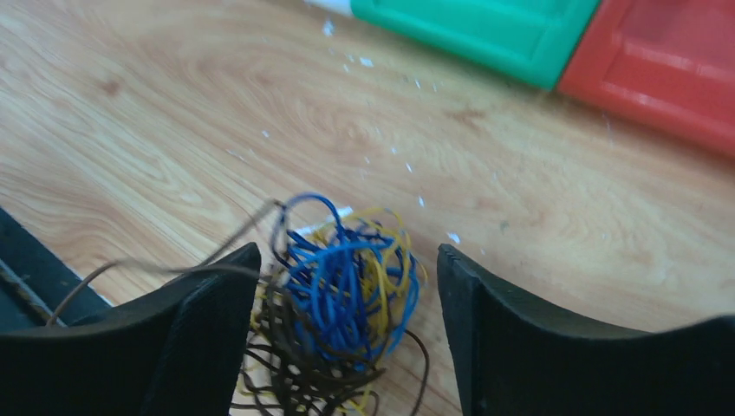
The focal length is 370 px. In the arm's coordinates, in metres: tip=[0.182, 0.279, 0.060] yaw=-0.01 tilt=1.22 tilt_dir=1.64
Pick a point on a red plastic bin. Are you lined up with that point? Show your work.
Red plastic bin: at (652, 64)
Spot straight below the gripper: (373, 274)
Offset right in the picture: about 0.127 m
Offset up in the picture: about 0.075 m
Picture right, in the arm's axes = (cos(yaw), sin(yaw)) = (cos(-0.01), sin(-0.01)) = (1.000, -0.010)
Picture up, in the arm's axes = (-sin(yaw), cos(yaw)) = (0.010, 1.000)
Move = offset right * picture right + offset up * picture up = 0.127 * (1.000, -0.010) + 0.075 * (0.010, 1.000) = (0.128, 0.074) m
Goal = tip + move = (0.182, 0.279) + (0.128, 0.074) = (0.310, 0.353) m
Length of the move = sqrt(0.128^2 + 0.074^2) = 0.148 m
Lined up (within 0.02 m)? 0.148 >= 0.02, so no
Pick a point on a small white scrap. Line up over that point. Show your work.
Small white scrap: at (328, 29)
Spot straight below the gripper: (373, 274)
Offset right in the picture: about -0.030 m
Offset up in the picture: about 0.166 m
Picture right, in the arm's axes = (cos(yaw), sin(yaw)) = (cos(-0.01), sin(-0.01)) = (1.000, -0.010)
Picture up, in the arm's axes = (-sin(yaw), cos(yaw)) = (0.010, 1.000)
Move = offset right * picture right + offset up * picture up = -0.030 * (1.000, -0.010) + 0.166 * (0.010, 1.000) = (-0.028, 0.166) m
Goal = tip + move = (0.182, 0.279) + (-0.028, 0.166) = (0.154, 0.445) m
Length of the move = sqrt((-0.028)^2 + 0.166^2) = 0.168 m
Lined up before the move (within 0.02 m)? 0.168 >= 0.02, so no
